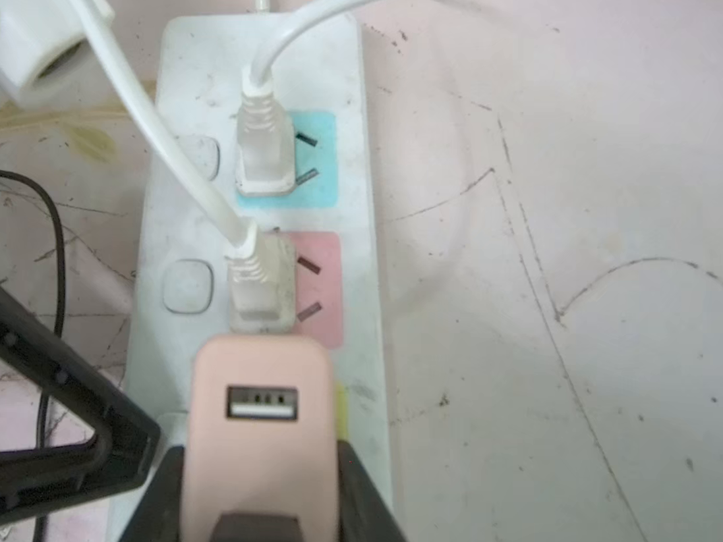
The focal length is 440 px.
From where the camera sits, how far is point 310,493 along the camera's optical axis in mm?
76

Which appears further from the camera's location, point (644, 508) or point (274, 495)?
point (644, 508)

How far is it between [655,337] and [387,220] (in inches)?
3.90

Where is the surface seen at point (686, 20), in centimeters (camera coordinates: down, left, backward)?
(-10.5, -14.0, -22.7)

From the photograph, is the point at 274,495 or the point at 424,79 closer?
the point at 274,495

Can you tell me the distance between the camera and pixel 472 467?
6.60 inches

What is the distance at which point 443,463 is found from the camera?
16.6cm

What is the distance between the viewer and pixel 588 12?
22.1cm

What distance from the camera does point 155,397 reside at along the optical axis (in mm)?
128

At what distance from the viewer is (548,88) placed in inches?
8.19

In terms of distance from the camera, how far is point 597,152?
8.04 inches

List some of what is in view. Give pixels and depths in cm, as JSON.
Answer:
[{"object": "blue socket", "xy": [319, 159], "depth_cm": 15.4}, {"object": "pink USB adapter", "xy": [260, 429], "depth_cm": 7.6}, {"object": "pink socket", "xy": [321, 288], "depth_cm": 14.3}]

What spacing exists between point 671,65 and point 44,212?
0.274m

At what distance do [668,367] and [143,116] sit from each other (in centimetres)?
19.0

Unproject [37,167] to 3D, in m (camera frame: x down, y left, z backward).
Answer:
(-0.041, 0.140, -0.163)

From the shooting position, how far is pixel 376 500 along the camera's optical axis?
3.25 inches

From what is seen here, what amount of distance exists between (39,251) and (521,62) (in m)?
0.220

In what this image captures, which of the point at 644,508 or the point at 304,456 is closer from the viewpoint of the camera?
the point at 304,456
